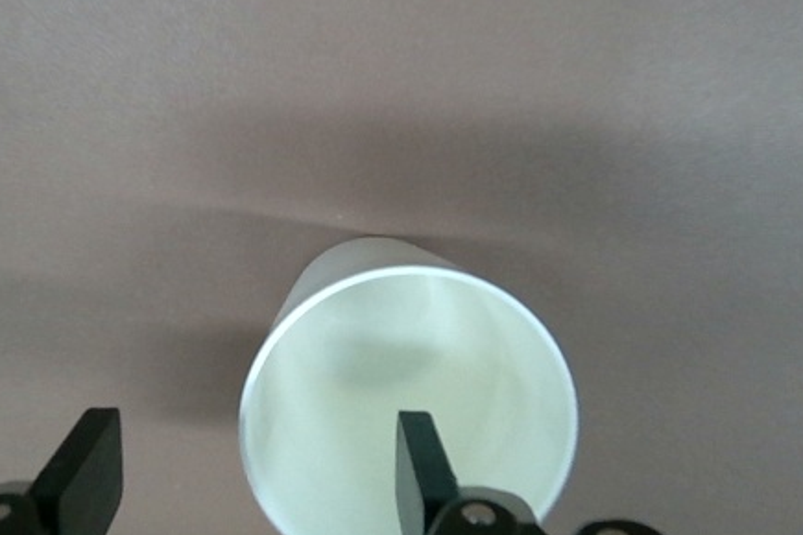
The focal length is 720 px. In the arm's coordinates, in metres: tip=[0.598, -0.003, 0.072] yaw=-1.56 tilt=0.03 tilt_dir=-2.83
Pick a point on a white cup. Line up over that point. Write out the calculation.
White cup: pixel (383, 329)
Going straight down, the gripper lands at: (256, 463)
Offset right in the picture ≈ 0.039 m
Offset up in the picture ≈ 0.008 m
Picture right, in the arm's axes = (cos(yaw), sin(yaw)) = (cos(-1.56), sin(-1.56)) = (0.011, -1.000)
Picture up, in the arm's axes = (-sin(yaw), cos(yaw)) = (1.000, 0.011)
Move = offset right × picture right + offset up × picture up = 0.039 × (0.011, -1.000) + 0.008 × (1.000, 0.011) = (0.008, -0.039) m
Target = tip + move = (0.598, -0.003) + (0.008, -0.039) = (0.606, -0.042) m
Distance to move = √(0.008² + (-0.039)²) = 0.040 m
Already lined up (within 0.02 m)? 0.040 ≥ 0.02, so no
